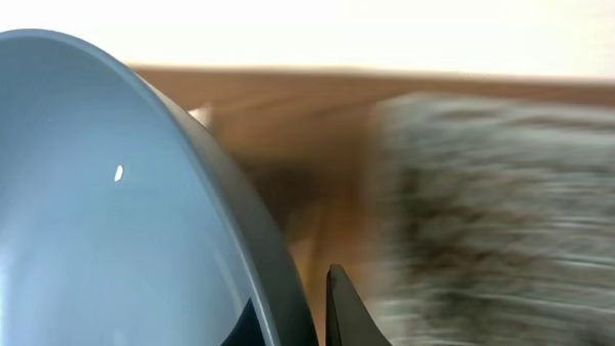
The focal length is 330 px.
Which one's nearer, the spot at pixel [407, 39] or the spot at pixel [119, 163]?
the spot at pixel [119, 163]
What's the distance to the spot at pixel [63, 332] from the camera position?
approximately 15.8 centimeters
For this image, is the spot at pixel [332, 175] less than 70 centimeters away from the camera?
yes
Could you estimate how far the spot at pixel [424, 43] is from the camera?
approximately 51.1 centimeters
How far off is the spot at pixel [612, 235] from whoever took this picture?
approximately 34.9 centimeters
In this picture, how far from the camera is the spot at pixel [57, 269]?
approximately 16.1 centimeters
